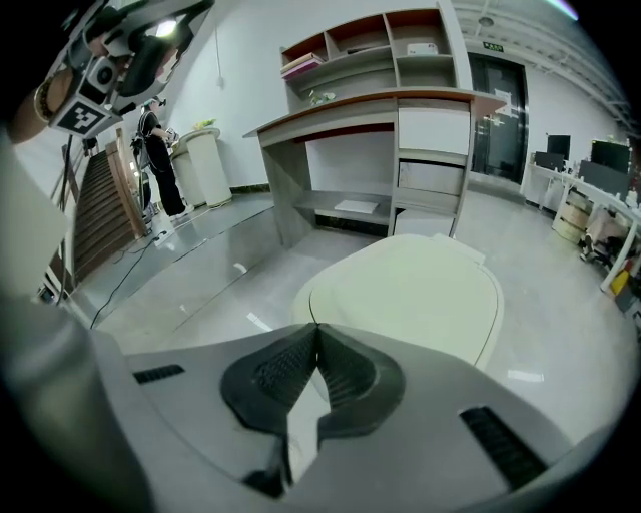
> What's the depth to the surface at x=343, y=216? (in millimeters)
1131 millimetres
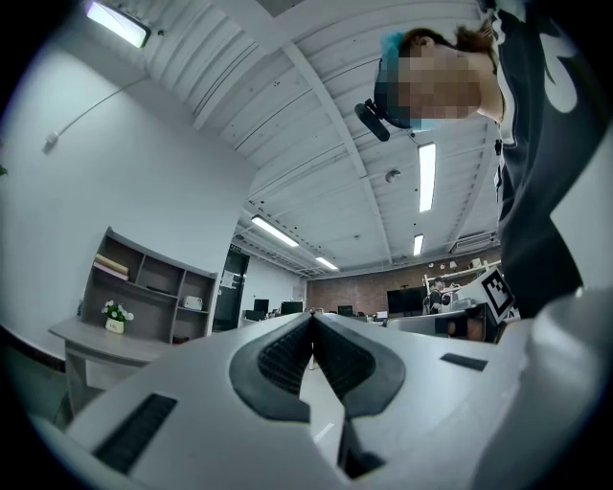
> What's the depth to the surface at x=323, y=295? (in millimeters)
5297 millimetres
